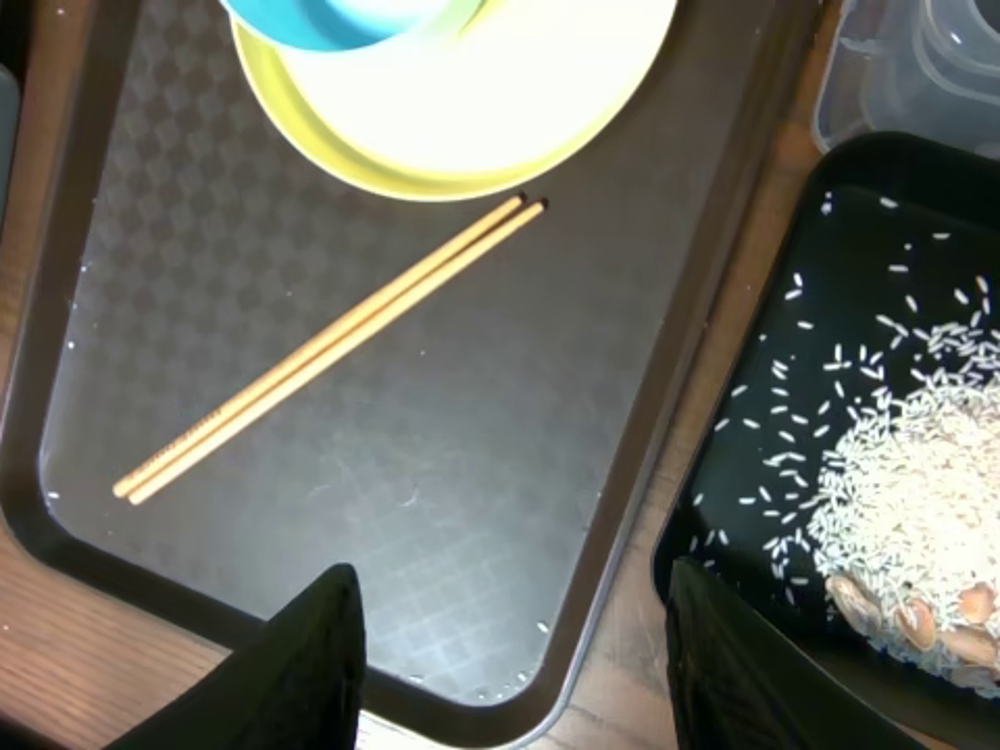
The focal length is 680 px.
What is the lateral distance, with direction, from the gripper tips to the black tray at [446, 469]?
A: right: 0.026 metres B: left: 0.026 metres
B
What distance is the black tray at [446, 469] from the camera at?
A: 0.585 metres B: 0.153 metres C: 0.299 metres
C
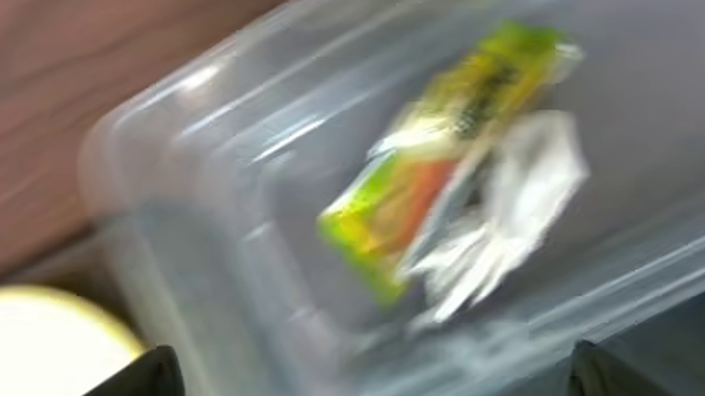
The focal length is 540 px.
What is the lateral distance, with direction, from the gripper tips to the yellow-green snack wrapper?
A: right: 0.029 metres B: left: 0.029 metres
A
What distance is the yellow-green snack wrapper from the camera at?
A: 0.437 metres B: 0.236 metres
B
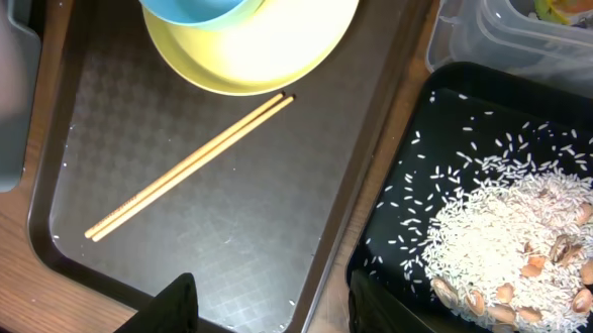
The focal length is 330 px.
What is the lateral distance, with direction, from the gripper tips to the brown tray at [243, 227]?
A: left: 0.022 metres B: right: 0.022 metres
A
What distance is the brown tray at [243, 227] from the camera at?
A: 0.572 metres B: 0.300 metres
B
